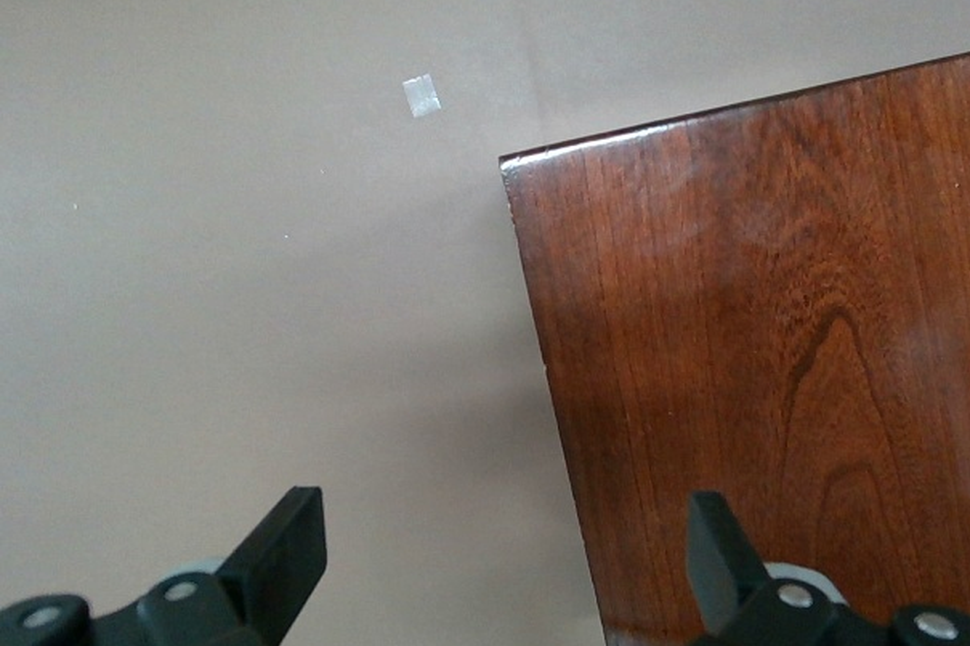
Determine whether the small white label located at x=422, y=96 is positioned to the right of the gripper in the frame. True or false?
False

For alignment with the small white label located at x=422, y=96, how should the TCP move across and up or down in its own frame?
It's 6.9 cm to the left and 19.9 cm up.

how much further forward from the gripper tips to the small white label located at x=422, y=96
I'd say 36.9 cm.

